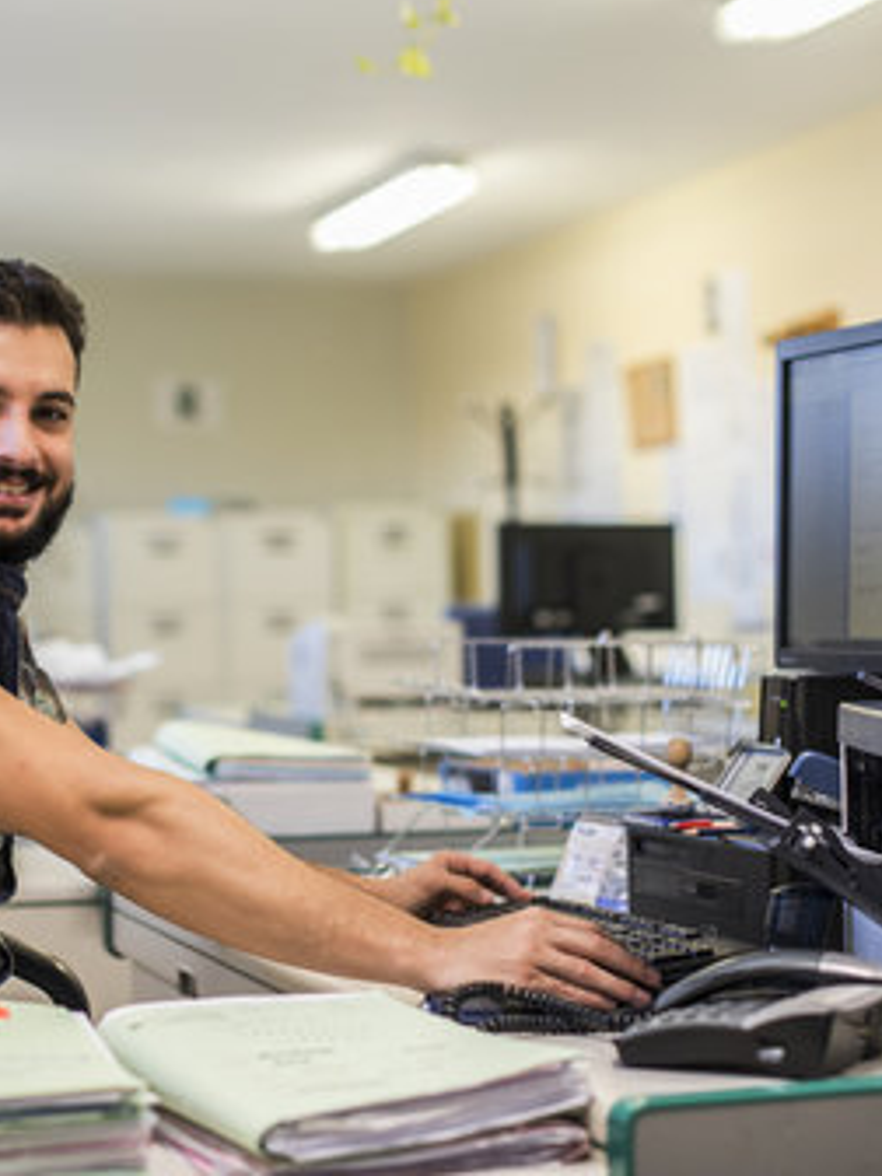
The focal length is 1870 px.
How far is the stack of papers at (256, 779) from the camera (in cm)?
238.1
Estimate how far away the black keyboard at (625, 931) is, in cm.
147.0
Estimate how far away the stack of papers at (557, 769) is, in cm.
214.6
